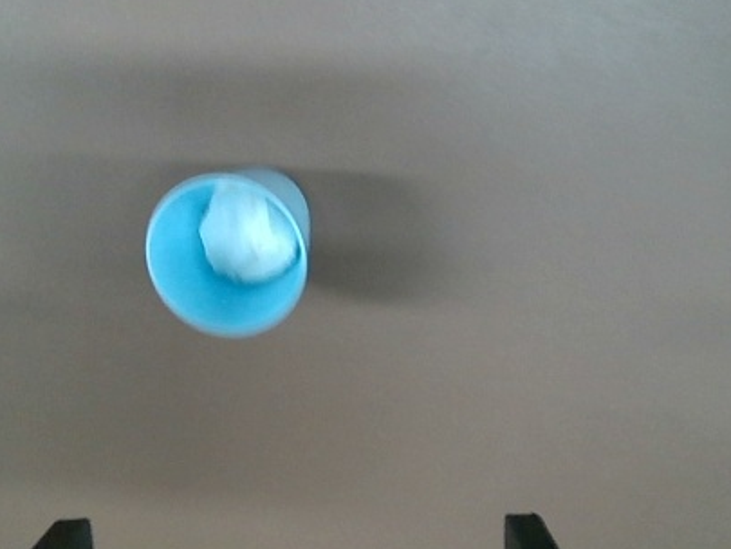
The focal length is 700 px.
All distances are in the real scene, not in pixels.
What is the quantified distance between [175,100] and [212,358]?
160mm

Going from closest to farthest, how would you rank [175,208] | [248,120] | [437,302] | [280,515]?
[175,208]
[248,120]
[437,302]
[280,515]

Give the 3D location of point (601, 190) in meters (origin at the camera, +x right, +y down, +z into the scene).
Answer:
(0.131, -0.046, 0.389)

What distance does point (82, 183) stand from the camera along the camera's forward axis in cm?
40.8

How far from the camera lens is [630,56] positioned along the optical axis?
1.199ft

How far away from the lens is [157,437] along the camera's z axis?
46.3 cm

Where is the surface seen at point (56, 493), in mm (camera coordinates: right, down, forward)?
(-217, 155, 485)

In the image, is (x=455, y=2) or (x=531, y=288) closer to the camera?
(x=455, y=2)

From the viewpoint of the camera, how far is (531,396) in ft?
1.422

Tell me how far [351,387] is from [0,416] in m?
0.242

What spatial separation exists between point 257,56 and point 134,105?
77mm

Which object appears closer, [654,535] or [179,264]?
[179,264]

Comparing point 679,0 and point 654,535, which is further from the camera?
point 654,535

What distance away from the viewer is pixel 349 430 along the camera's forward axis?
450 millimetres

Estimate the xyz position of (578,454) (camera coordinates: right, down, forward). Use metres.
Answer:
(0.134, 0.113, 0.444)

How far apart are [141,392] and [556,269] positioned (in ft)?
0.894

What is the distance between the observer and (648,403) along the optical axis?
0.429m

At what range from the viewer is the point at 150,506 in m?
0.482

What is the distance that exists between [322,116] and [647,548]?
0.349 metres

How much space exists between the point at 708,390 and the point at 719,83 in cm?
18.0

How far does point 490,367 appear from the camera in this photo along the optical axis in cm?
42.9

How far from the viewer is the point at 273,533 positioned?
0.481 meters

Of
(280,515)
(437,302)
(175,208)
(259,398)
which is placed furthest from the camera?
(280,515)
